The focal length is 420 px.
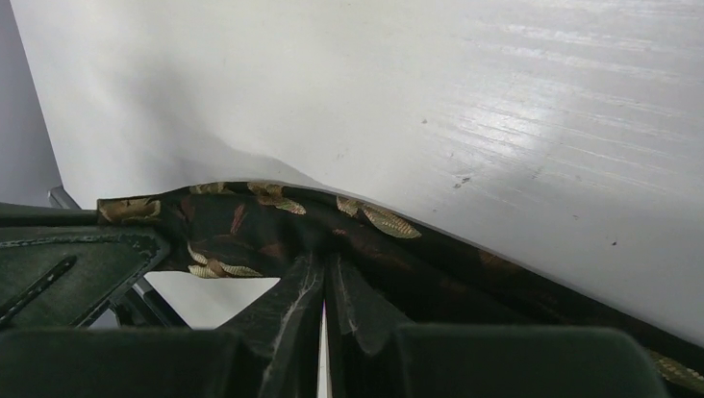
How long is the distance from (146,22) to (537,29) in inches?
7.37

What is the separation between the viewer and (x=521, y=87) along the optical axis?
9.4cm

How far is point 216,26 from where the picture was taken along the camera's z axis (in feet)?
0.535

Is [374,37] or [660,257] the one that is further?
[374,37]

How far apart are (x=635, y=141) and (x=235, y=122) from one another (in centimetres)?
14.2

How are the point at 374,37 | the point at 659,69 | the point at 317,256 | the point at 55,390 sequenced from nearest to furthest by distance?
the point at 55,390, the point at 659,69, the point at 374,37, the point at 317,256

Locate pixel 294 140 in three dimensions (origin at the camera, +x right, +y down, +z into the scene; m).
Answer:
(-0.021, -0.021, 0.153)

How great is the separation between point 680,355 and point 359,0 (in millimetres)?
113

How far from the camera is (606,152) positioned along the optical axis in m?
0.087

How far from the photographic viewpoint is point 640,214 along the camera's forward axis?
8.6 cm

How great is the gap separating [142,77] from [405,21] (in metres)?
0.174

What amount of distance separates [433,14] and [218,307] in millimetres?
212

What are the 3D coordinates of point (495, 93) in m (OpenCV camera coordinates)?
(0.033, -0.025, 0.099)

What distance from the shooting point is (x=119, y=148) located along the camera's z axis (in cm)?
28.4

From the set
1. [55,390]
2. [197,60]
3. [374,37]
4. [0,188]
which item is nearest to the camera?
[55,390]

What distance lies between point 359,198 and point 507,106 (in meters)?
0.057

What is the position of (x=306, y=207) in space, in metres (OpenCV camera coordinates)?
(-0.016, 0.003, 0.144)

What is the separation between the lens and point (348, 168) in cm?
13.9

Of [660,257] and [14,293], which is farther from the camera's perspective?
[14,293]

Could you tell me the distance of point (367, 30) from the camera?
117 mm

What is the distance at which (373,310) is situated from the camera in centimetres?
8.8

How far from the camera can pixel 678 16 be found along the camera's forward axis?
74 millimetres
